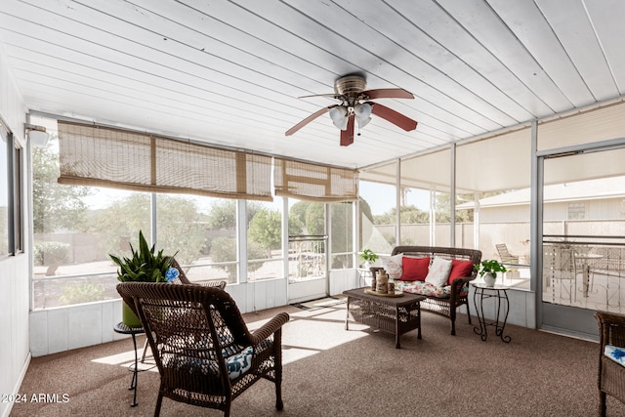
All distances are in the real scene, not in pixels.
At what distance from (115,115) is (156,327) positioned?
2.62 m

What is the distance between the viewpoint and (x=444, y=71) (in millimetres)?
2594

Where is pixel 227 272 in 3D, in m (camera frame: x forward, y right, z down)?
(4.78, -1.25, 0.94)

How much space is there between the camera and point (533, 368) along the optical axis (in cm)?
283

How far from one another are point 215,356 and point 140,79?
7.35ft

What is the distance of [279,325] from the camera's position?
7.15ft

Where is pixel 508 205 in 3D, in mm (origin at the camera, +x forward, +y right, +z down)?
(4133, 2479, -37)

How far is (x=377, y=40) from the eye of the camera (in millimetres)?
2148

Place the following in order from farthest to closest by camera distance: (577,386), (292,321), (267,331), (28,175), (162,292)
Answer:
(292,321) > (28,175) > (577,386) > (267,331) > (162,292)

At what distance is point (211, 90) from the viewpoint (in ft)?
9.52

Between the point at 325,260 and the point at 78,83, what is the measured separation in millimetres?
4513

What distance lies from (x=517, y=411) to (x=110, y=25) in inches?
141

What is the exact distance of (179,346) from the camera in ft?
6.12

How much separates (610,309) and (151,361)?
182 inches

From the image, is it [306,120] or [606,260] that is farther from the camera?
[606,260]

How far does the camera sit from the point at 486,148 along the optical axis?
4.44 metres

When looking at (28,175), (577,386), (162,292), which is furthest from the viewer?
(28,175)

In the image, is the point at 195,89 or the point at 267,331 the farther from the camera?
the point at 195,89

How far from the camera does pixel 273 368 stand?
7.29 ft

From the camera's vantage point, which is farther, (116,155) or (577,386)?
(116,155)

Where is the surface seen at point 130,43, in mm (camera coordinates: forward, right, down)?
(2150, -1200, -1087)

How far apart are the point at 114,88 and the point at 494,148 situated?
441 centimetres

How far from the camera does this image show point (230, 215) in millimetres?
4832
